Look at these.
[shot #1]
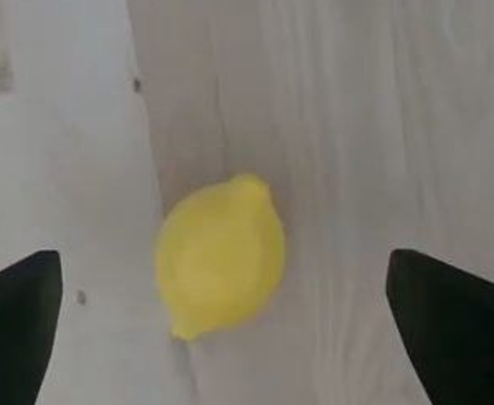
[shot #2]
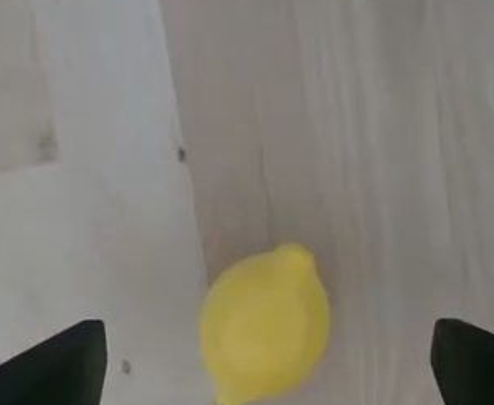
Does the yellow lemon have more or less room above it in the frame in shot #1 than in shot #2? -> Less
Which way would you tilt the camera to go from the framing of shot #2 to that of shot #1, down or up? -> Down
